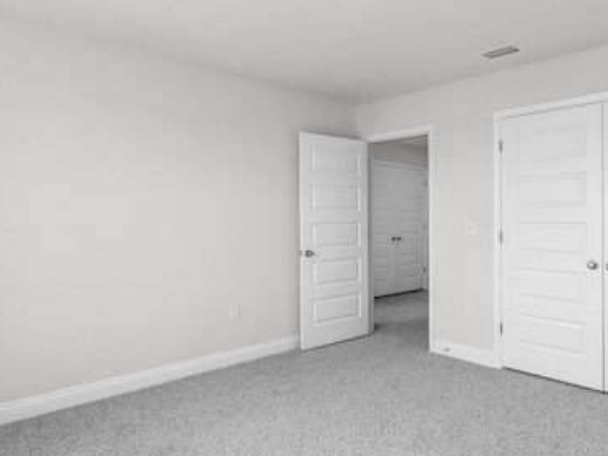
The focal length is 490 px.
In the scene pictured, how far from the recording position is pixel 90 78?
11.9 feet

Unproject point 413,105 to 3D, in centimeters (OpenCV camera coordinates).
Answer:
(107, -118, 457)

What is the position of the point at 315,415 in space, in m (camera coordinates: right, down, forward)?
(0.09, 1.19, 3.08)

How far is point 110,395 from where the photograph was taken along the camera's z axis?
367 centimetres

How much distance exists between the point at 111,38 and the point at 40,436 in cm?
257

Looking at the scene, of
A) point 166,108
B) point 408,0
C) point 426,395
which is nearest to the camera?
point 408,0

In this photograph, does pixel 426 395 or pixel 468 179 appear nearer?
pixel 426 395

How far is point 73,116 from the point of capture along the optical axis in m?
3.56

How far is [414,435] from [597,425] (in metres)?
1.11

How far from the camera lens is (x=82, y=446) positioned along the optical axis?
286 centimetres

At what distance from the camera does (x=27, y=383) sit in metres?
3.38

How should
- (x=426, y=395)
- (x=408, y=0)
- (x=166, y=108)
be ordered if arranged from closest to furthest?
(x=408, y=0) < (x=426, y=395) < (x=166, y=108)

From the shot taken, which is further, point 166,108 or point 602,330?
point 166,108

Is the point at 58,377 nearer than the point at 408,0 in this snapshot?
No

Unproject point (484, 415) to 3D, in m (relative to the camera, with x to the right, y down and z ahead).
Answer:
(1.14, 1.18, 2.91)

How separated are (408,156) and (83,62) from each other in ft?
17.7

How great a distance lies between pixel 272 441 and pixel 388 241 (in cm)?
521

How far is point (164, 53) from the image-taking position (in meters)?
3.86

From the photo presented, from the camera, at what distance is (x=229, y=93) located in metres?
4.30

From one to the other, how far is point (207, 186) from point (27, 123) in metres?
1.29

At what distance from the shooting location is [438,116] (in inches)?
170

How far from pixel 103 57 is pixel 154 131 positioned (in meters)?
0.59

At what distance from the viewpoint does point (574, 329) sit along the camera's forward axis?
3.35 metres
